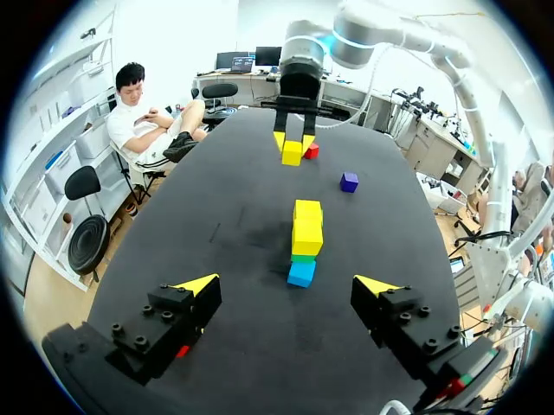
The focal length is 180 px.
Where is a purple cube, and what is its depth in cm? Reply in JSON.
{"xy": [349, 181], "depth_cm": 36.5}
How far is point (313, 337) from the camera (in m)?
0.195
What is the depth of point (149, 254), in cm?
24.0
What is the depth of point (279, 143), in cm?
30.0
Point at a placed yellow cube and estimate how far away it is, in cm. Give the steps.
Position in the image: (306, 209)
Endpoints: (293, 211), (322, 213)
Apparent span = sqrt((322 - 293)^2 + (213 - 211)^2) = 29 px
True span: about 3.5 cm
Depth = focal length * true span / apparent span = 180 * 3.5 / 29 = 21.7 cm
